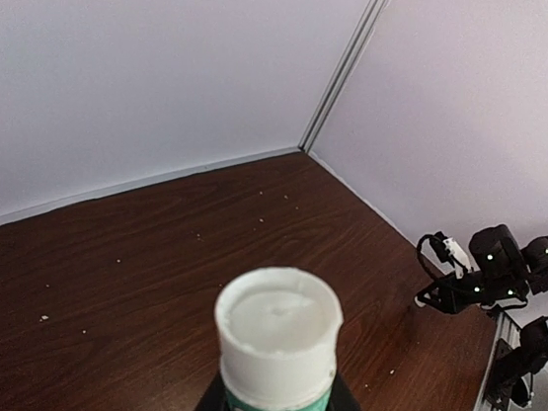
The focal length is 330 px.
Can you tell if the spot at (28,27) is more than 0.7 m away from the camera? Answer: nope
